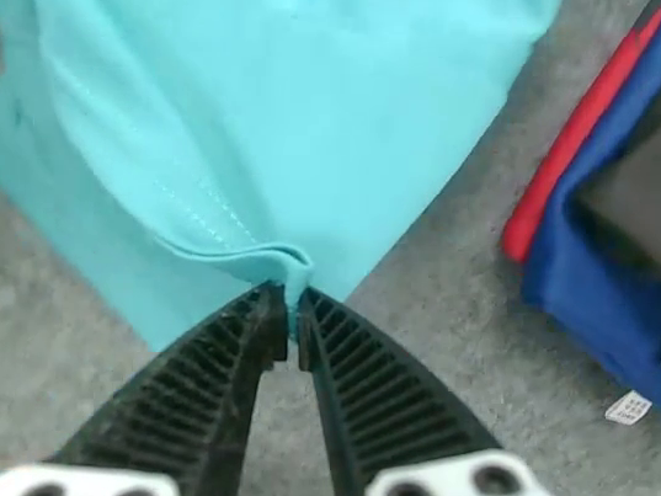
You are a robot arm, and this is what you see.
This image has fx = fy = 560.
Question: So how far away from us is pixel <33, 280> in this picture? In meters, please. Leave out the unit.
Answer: 0.198

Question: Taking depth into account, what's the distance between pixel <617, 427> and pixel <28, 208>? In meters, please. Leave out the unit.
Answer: 0.253

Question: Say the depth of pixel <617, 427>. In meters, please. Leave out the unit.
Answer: 0.249

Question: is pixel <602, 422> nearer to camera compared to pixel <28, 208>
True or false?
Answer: False.

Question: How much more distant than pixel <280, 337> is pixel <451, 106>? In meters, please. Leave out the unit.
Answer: 0.046

